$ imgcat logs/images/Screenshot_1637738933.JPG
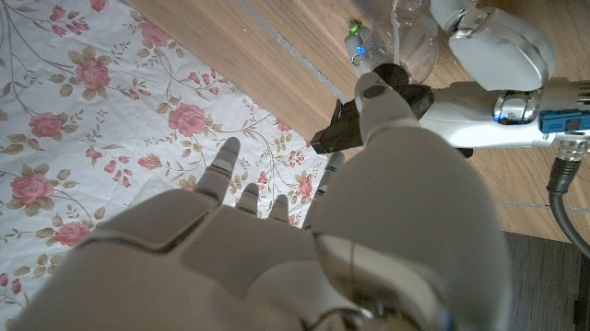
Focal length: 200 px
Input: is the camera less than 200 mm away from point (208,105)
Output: No.
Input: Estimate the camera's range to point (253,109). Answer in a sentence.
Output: The estimated depth of point (253,109) from the camera is 599 mm.
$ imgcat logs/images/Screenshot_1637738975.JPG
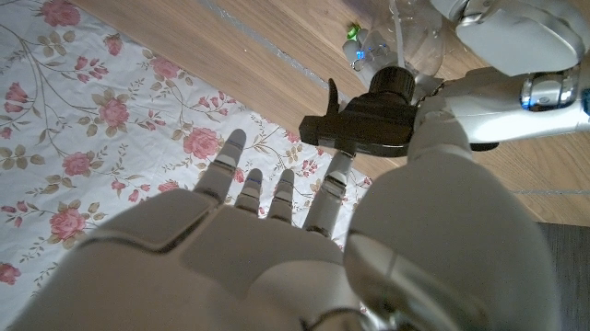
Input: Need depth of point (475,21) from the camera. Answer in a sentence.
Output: Point (475,21) sits 134 mm from the camera.
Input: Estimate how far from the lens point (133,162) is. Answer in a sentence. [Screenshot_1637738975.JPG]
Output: The camera is separated from point (133,162) by 481 mm.
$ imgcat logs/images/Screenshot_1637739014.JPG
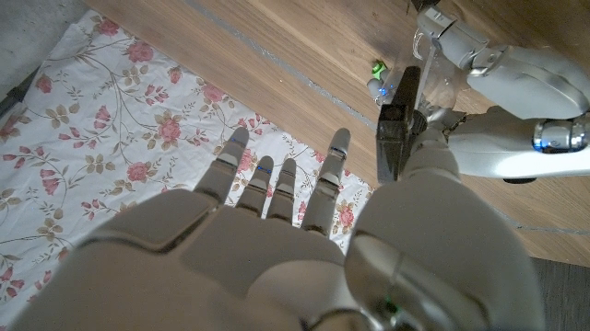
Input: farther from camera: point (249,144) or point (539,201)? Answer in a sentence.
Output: In terms of distance to the camera, between point (249,144) and point (539,201) the larger belongs to point (249,144).
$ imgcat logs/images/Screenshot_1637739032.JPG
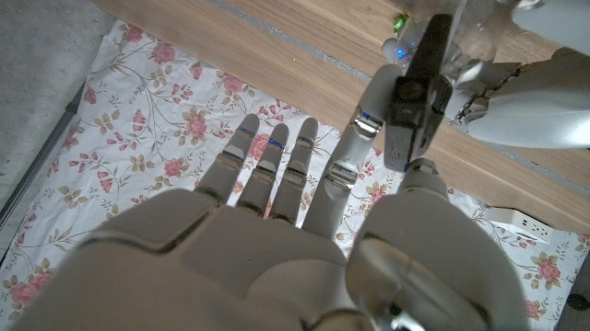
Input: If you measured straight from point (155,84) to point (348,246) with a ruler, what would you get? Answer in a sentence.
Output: The straight-line distance between point (155,84) and point (348,246) is 706 mm.
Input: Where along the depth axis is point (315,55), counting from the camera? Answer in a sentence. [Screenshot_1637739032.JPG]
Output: The camera depth at point (315,55) is 356 mm.
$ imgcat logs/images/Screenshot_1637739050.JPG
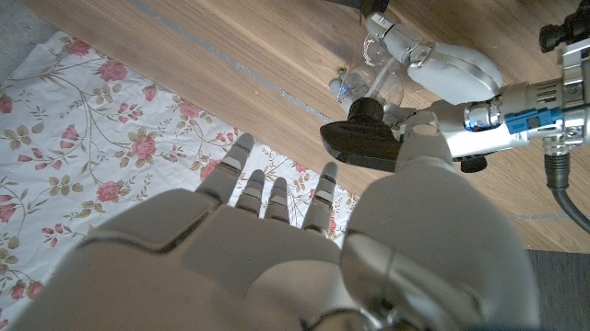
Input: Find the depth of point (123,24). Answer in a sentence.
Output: Point (123,24) sits 414 mm from the camera.
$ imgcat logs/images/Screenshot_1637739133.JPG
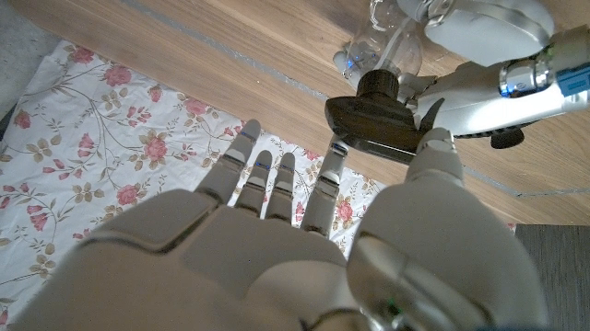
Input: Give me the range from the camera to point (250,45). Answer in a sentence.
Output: Seen from the camera, point (250,45) lies at a depth of 342 mm.
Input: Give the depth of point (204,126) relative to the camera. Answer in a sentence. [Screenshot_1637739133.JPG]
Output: The estimated depth of point (204,126) from the camera is 597 mm.
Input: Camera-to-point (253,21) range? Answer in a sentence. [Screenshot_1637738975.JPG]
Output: From where the picture was taken, point (253,21) is about 309 mm away.
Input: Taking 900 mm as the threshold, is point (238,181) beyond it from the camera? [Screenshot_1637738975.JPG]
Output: No.
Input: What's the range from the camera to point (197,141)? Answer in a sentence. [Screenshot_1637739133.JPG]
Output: The camera sees point (197,141) at a depth of 588 mm.
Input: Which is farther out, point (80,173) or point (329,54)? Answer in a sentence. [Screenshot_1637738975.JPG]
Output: Depth comparison of point (80,173) and point (329,54): the farther is point (80,173).
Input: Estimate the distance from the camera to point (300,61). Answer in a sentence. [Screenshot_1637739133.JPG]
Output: Point (300,61) is at a depth of 339 mm.
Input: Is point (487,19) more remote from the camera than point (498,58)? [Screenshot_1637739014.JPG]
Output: Yes.
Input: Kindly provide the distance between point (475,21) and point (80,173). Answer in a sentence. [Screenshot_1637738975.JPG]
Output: The direct distance between point (475,21) and point (80,173) works out to 673 mm.
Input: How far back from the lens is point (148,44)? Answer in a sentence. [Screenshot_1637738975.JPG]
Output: The camera sees point (148,44) at a depth of 479 mm.
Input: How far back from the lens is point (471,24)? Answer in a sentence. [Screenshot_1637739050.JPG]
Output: Relative to the camera, point (471,24) sits at a depth of 215 mm.
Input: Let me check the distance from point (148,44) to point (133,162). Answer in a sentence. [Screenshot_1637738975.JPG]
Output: The straight-line distance between point (148,44) and point (133,162) is 257 mm.
